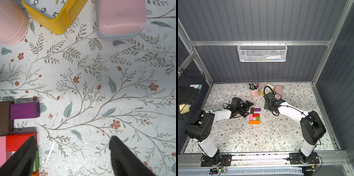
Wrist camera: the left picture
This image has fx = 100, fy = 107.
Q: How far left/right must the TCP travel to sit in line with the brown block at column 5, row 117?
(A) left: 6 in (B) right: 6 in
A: (A) left: 6 in
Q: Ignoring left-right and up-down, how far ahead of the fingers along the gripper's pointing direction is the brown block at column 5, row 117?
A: 4 in.
